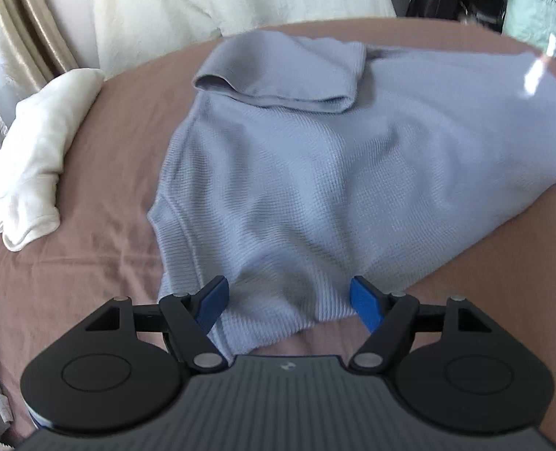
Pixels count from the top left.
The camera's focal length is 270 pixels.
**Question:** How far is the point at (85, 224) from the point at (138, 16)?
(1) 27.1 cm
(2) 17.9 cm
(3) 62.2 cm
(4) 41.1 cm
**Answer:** 3

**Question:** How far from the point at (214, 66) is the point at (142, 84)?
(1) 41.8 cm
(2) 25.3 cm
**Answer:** 2

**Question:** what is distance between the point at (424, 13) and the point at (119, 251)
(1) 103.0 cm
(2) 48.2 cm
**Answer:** 1

